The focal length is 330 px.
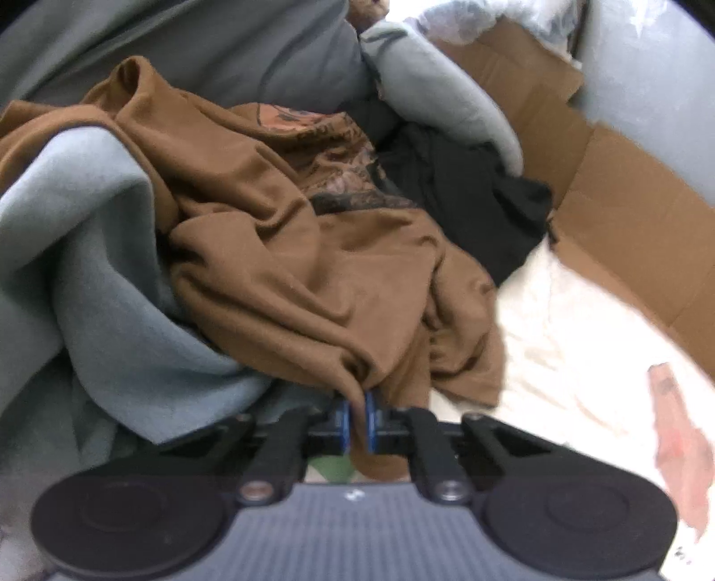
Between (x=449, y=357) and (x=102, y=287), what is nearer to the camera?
(x=102, y=287)

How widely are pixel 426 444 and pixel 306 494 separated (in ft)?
0.11

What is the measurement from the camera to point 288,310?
149 millimetres

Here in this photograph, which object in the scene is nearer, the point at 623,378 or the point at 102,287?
the point at 102,287

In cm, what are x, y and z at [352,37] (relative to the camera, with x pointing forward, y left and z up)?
(28.6, 0.6, 32.9)

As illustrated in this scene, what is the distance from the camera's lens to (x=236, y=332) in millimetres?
149

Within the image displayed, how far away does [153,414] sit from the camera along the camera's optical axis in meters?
0.13

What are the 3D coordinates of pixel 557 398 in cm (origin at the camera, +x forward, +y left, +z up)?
(25.0, -17.7, -7.3)

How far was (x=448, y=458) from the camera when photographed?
7.1 centimetres

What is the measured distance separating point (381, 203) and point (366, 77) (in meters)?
0.20

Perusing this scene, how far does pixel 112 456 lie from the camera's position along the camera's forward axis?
0.418 ft

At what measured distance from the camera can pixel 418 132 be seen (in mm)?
318

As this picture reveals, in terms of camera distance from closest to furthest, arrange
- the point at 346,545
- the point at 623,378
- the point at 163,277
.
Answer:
the point at 346,545 < the point at 163,277 < the point at 623,378

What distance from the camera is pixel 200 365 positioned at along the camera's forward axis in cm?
14.8

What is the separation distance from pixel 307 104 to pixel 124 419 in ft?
1.05

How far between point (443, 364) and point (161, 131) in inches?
9.48

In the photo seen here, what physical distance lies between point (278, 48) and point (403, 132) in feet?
0.55

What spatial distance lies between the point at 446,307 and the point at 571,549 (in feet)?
0.68

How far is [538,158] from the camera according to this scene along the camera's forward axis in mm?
467

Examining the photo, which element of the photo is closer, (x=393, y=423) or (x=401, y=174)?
(x=393, y=423)

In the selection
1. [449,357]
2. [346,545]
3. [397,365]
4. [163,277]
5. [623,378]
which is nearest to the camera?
[346,545]

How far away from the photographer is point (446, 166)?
29.7 cm

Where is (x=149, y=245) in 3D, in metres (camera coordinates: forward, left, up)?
(0.130, 0.097, 0.033)
